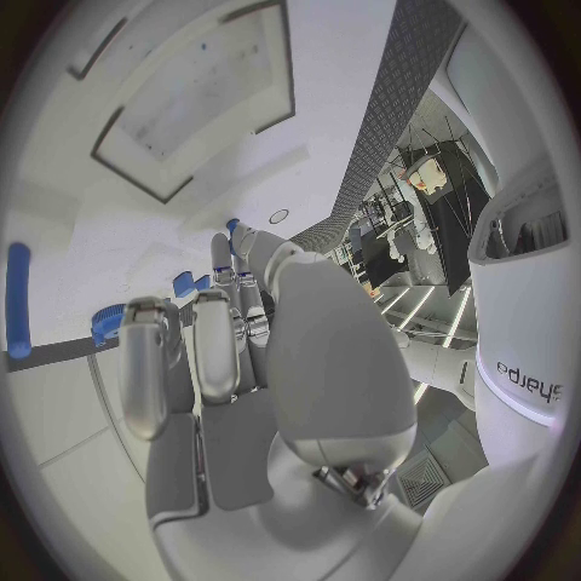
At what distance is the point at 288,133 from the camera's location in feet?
0.264

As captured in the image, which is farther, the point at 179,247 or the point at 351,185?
the point at 351,185

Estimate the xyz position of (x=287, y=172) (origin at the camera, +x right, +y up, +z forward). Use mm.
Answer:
(2, 71, 111)

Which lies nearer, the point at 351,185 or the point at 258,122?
the point at 258,122

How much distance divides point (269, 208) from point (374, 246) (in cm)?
260.3

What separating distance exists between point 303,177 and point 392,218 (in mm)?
2599

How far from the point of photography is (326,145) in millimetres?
104

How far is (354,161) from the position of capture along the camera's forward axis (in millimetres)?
143

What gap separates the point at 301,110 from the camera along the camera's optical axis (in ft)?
0.230

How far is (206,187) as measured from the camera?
0.084m

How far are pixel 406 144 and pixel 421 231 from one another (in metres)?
1.347

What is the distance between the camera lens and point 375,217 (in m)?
1.988

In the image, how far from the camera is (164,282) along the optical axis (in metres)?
0.153

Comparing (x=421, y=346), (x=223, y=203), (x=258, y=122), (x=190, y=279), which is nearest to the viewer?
(x=258, y=122)

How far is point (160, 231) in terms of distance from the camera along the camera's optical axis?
9.2 cm

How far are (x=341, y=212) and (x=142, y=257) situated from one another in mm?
289

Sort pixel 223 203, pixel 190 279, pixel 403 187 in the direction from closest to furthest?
pixel 223 203
pixel 190 279
pixel 403 187

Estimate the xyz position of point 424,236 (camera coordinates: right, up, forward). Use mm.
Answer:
(2215, 683, 1988)

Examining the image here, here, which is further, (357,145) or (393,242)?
(393,242)

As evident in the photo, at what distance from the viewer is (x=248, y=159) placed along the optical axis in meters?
0.082

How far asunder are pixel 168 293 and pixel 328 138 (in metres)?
0.223

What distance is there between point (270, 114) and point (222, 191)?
0.169 ft

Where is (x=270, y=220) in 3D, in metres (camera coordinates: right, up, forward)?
(-0.015, 0.058, 0.166)
